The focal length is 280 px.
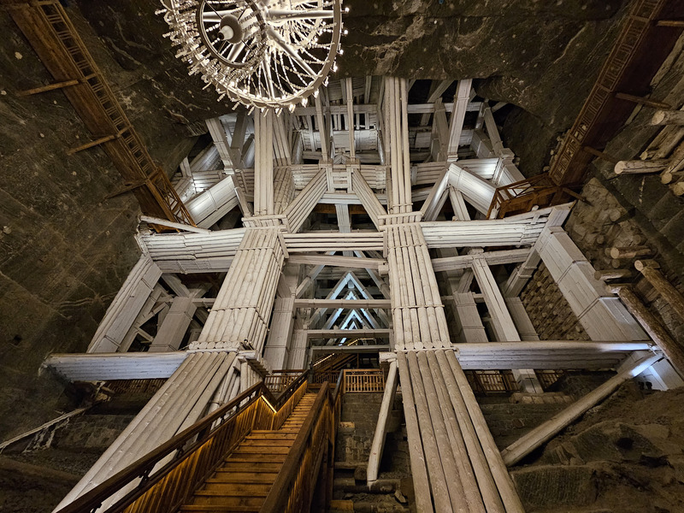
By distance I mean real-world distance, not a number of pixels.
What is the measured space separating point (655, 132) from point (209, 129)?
12.3 m

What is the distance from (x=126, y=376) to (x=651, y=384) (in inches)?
426

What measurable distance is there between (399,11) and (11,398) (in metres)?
12.3

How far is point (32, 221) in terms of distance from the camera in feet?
20.1

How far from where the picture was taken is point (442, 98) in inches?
514

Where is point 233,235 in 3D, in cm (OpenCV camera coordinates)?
(-340, -66, 883)

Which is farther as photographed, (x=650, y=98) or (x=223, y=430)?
(x=650, y=98)

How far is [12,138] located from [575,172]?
13.0 metres

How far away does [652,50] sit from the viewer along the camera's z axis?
5.61 meters

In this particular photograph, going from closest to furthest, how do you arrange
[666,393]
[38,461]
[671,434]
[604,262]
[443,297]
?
1. [671,434]
2. [666,393]
3. [38,461]
4. [604,262]
5. [443,297]

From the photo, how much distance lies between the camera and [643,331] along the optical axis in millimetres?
5582

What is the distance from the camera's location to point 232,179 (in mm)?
11023

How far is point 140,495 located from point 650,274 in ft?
27.4

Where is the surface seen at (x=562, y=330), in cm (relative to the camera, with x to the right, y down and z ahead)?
(610, 205, 778)

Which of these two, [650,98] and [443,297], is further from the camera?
[443,297]

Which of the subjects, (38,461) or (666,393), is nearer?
(666,393)

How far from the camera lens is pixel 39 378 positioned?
6.08 metres

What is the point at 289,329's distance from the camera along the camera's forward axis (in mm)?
11523

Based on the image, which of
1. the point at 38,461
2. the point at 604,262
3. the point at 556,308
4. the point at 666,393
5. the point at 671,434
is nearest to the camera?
the point at 671,434

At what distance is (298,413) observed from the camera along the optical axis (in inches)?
237

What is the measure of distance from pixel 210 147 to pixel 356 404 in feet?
42.3

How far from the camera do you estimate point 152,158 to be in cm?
900

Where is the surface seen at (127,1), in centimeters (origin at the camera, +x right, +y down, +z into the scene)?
(-542, -646, 710)
